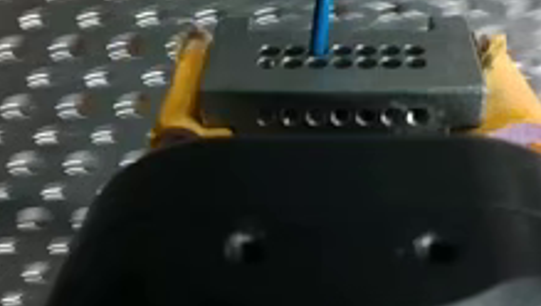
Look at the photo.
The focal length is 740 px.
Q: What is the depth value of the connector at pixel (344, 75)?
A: It's roughly 115 millimetres from the lens.
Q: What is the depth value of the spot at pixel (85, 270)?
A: It's roughly 80 millimetres from the lens.
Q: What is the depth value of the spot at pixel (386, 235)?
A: It's roughly 76 millimetres from the lens.
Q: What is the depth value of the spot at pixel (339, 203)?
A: It's roughly 80 millimetres from the lens.
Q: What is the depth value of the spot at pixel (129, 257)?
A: It's roughly 78 millimetres from the lens.
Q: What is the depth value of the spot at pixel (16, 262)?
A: It's roughly 273 millimetres from the lens.
